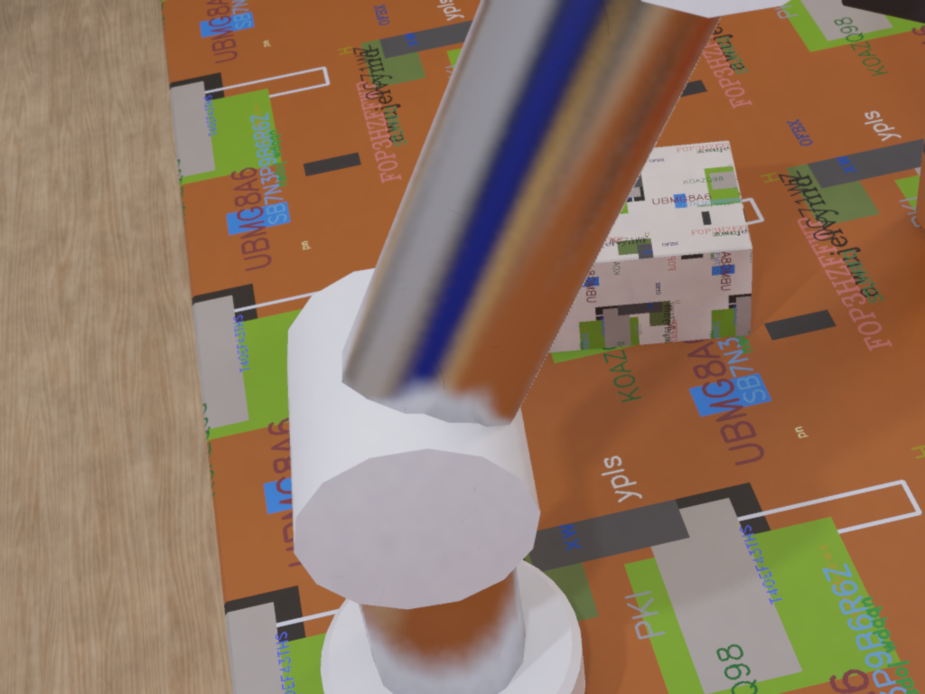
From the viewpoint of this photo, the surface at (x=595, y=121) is 452 mm away.
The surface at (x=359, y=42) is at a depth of 1090 mm.
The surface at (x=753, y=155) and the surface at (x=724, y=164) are 111 mm apart.
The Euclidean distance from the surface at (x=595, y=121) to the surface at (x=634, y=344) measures 404 mm.
